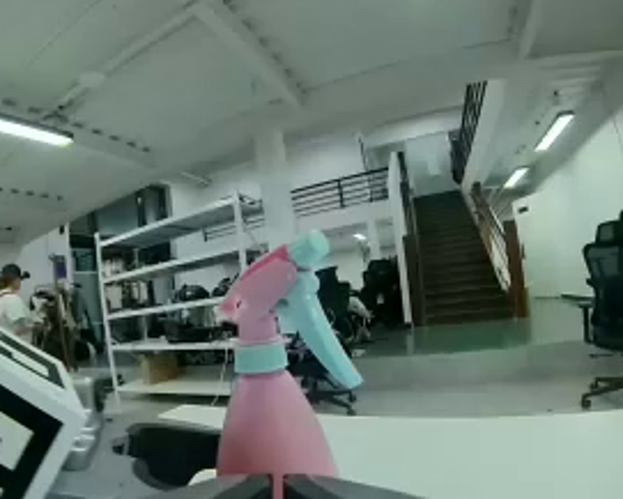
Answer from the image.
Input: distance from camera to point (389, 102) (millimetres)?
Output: roughly 3422 mm
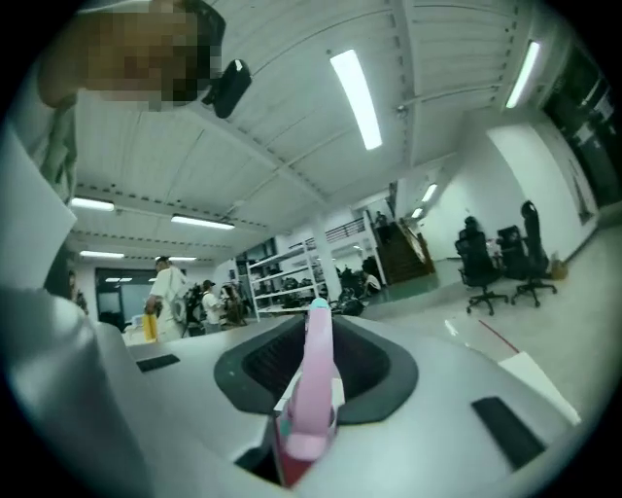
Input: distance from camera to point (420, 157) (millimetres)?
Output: roughly 2581 mm
